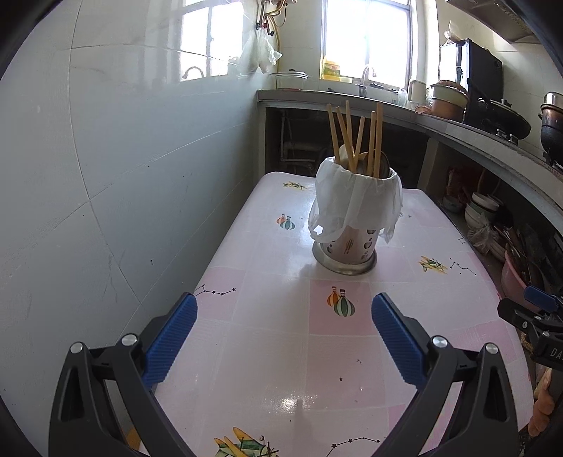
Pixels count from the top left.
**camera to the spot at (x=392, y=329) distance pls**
81 mm

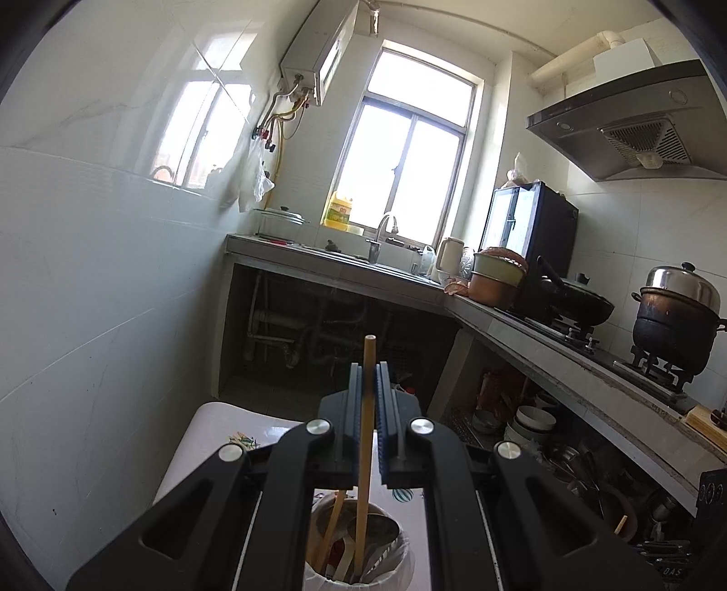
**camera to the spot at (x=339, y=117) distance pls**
1421 mm

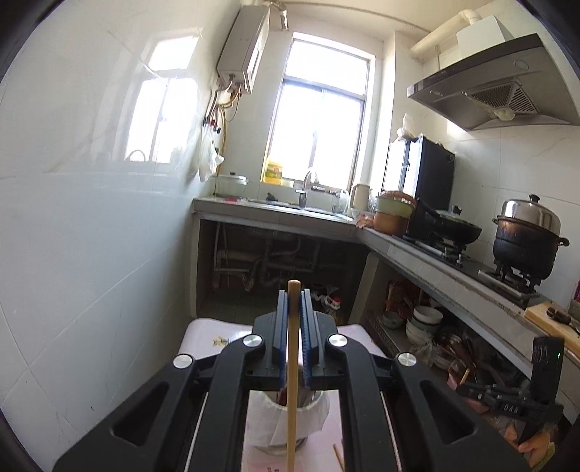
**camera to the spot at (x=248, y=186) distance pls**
1649 mm

